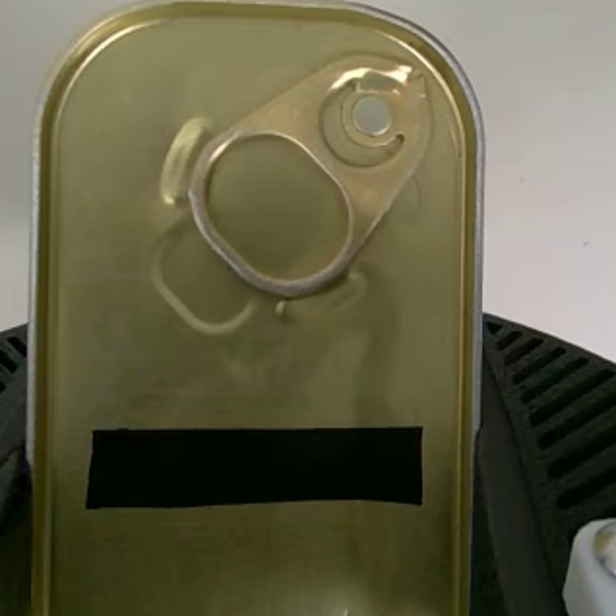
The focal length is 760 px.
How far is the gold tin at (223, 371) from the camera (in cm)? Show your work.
Actual size ≈ 5.5 cm
Edge pixels: (31, 371), (477, 371)
Size in the image = 477 − 31 = 446 px
Distance = focal length × actual size / size in the image = 760 × 5.5 / 446 = 9.4 cm
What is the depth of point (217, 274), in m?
0.093
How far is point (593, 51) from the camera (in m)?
0.283
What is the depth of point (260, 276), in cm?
9.3
